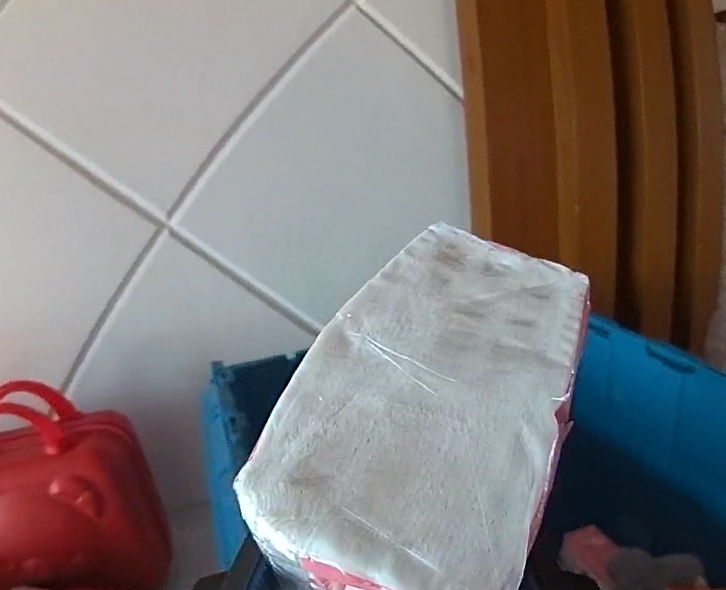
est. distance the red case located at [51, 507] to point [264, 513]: 22.4 inches
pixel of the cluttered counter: Cluttered counter not found
